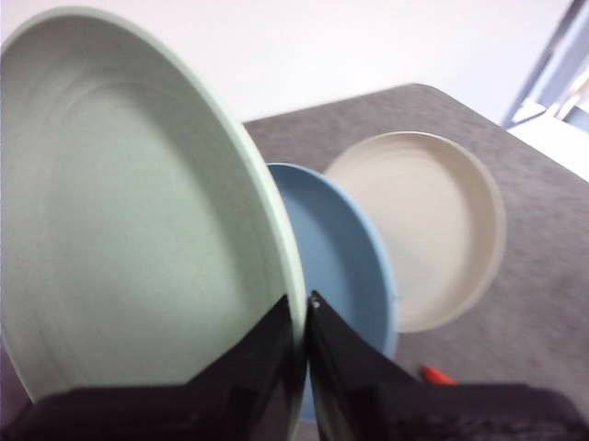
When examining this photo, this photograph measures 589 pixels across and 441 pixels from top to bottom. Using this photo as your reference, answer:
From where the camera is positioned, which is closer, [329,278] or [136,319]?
[136,319]

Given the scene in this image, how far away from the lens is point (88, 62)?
0.15 m

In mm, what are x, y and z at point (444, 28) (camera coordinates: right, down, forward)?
(296, -402, 873)

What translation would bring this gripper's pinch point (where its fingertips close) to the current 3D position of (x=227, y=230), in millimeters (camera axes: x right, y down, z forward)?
(-26, -24, 18)

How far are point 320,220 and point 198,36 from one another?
36.7 centimetres

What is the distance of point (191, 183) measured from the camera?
0.15 m

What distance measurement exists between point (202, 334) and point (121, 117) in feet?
0.30

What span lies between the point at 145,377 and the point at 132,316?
29 millimetres

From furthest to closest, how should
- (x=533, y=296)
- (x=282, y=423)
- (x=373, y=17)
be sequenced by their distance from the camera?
1. (x=373, y=17)
2. (x=533, y=296)
3. (x=282, y=423)

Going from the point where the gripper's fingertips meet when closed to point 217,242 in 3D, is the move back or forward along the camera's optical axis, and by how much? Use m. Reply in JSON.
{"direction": "forward", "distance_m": 0.022}

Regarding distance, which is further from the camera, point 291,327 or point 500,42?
point 500,42

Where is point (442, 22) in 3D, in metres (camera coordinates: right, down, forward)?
(0.287, -0.405, 0.855)

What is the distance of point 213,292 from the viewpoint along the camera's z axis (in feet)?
0.53

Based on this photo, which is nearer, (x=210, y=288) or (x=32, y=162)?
(x=210, y=288)

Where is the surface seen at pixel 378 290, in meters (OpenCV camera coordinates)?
(0.051, 0.046, 0.273)

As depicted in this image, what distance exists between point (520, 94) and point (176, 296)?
1.58 metres

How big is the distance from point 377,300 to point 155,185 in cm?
17.0

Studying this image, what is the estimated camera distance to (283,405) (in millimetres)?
103

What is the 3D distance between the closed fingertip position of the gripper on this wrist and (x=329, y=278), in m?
0.19

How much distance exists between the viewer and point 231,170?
13.6 centimetres

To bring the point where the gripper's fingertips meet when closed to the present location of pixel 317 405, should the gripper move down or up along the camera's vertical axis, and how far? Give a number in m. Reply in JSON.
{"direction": "down", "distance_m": 0.019}

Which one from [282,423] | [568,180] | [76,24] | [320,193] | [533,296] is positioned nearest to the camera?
[282,423]

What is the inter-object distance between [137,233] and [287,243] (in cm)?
9.1

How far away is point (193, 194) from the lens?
155 millimetres

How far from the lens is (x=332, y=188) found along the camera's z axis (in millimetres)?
282

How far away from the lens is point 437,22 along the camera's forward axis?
0.85 m

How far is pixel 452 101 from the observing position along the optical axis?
933mm
